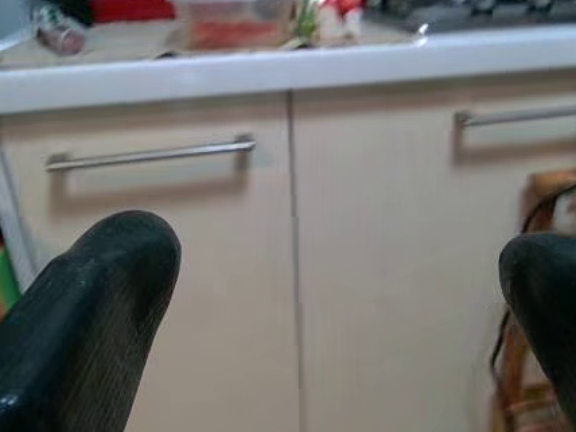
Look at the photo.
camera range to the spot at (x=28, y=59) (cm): 53
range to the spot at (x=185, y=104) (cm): 54
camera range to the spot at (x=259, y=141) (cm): 57
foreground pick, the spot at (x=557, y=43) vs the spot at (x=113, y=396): spot at (x=113, y=396)
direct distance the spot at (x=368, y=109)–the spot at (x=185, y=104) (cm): 19
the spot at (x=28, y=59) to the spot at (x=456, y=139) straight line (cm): 46
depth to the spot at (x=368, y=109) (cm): 58
